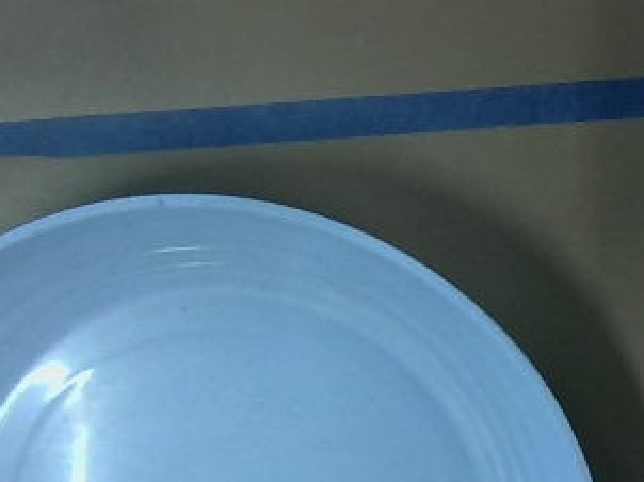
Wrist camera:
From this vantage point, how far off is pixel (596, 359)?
9.9 inches.

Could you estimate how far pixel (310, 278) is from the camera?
Roughly 9.6 inches.

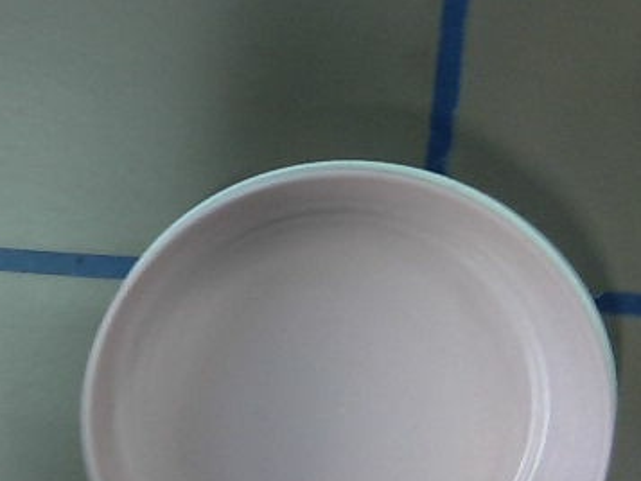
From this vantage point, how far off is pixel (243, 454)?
13.7 inches.

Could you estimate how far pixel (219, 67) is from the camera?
Roughly 12.4 inches.

